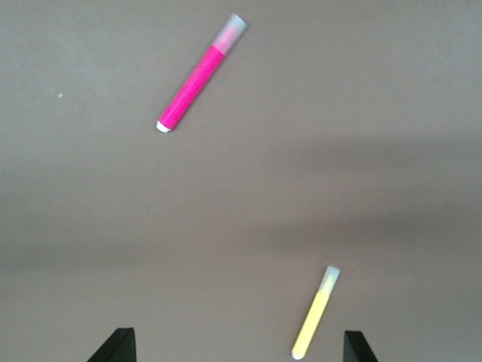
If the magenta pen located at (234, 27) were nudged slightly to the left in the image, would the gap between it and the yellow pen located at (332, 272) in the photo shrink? No
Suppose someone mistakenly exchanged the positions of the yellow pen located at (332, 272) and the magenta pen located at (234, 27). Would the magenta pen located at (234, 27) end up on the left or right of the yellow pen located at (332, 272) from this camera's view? Right
